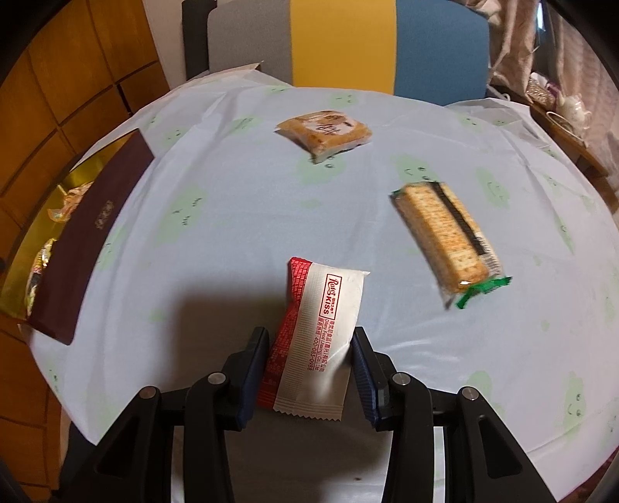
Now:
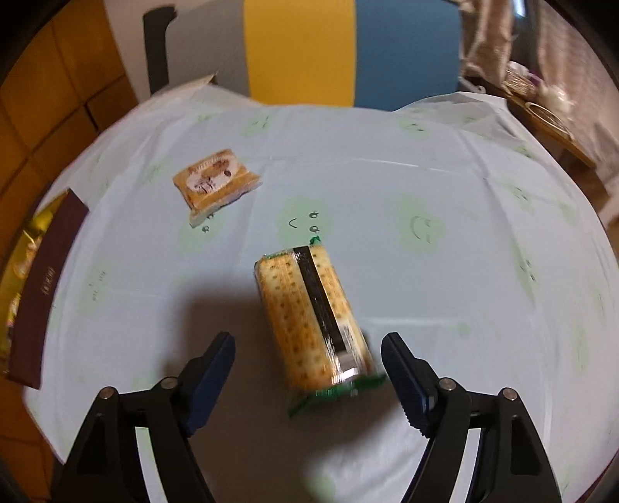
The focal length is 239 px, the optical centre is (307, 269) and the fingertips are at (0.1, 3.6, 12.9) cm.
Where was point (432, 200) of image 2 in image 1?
[496, 174]
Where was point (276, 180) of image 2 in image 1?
[381, 140]
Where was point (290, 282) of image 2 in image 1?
[434, 203]
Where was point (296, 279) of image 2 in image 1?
[438, 202]
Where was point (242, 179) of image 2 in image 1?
[361, 132]
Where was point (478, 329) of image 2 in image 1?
[545, 262]
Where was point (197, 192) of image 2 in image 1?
[322, 133]
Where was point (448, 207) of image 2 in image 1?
[507, 180]
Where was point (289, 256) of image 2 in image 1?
[426, 187]
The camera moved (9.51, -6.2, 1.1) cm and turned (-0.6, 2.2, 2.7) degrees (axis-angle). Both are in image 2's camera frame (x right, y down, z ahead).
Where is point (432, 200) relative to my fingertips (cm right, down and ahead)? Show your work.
In image 1: (496, 174)
Lens distortion: too large to triangulate
Estimated depth ≈ 19.7 cm
Right of the camera ≈ 11.8 cm
Down from the camera ≈ -6.6 cm
From the fingertips = (right, down, depth) − fingertips = (11.8, -6.6, 19.7) − (0.1, 3.6, 12.9) = (11.7, -10.2, 6.8) cm
Between the fingers? no
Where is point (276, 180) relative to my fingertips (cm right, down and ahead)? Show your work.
In image 1: (381, 140)
Lens distortion: too large to triangulate
Estimated depth ≈ 21.5 cm
Right of the camera ≈ -3.0 cm
Down from the camera ≈ -8.5 cm
From the fingertips = (right, down, depth) − fingertips = (-3.0, -8.5, 21.5) − (0.1, 3.6, 12.9) = (-3.1, -12.1, 8.6) cm
Between the fingers? no
